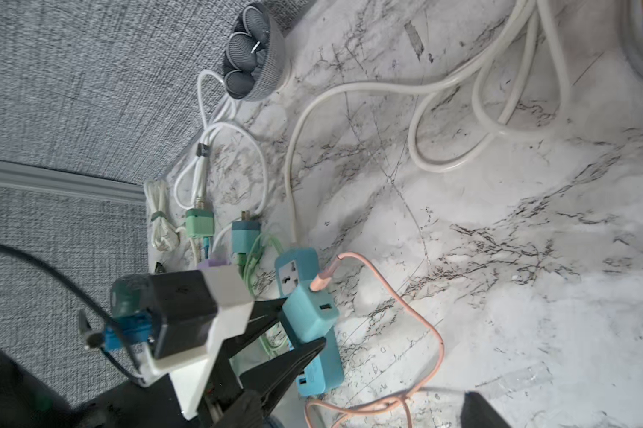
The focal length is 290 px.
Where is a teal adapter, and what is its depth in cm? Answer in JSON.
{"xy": [313, 318], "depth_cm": 24.5}
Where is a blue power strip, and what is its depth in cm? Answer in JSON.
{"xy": [296, 267], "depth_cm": 34.3}
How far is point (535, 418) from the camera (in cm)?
21.5
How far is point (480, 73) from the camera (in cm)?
24.0
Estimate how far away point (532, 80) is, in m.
0.22
